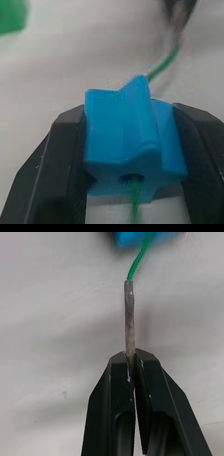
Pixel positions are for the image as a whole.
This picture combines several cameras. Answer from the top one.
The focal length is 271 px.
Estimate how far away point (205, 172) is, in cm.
6.5
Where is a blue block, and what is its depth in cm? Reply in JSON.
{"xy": [127, 137], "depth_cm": 7.6}
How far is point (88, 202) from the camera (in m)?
0.093
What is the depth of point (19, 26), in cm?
17.7
